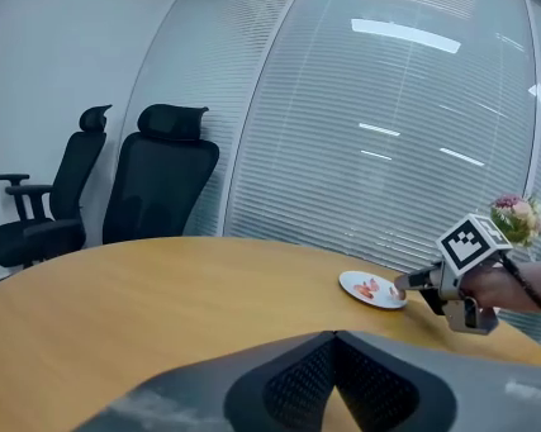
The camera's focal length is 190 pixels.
Input: Give me the depth of the plate at pixel <373, 286>.
1. 34.9 centimetres
2. 56.8 centimetres
3. 92.4 centimetres
Output: 1
Input: In this picture, how far from the camera is the surface at <502, 184>?
1. 18.1 centimetres
2. 33.2 centimetres
Output: 2
Input: Between the surface at <237, 322> and the surface at <276, 71>, what's closest to the camera?
1. the surface at <237, 322>
2. the surface at <276, 71>
Output: 1
Input: I'd like to know which is nearer the camera: the surface at <403, 278> or the surface at <257, 90>.
1. the surface at <257, 90>
2. the surface at <403, 278>
Output: 2
Input: I need to know: is the surface at <275, 323> over 10 centimetres from the camera?
1. Yes
2. No
Output: 1
Input: Please report the distance between the lens and the surface at <452, 242>.
1. 17.4 centimetres
2. 12.0 centimetres
Output: 1
Input: The plate at pixel <373, 286> to the surface at <257, 90>, how far?
1. 173.6 centimetres
2. 79.0 centimetres
3. 381.1 centimetres
4. 837.0 centimetres
Output: 2
Input: Could you work out the distance between the surface at <276, 71> and the surface at <452, 242>?
1. 81.1 centimetres
2. 16.6 centimetres
3. 47.8 centimetres
4. 28.1 centimetres
Output: 1
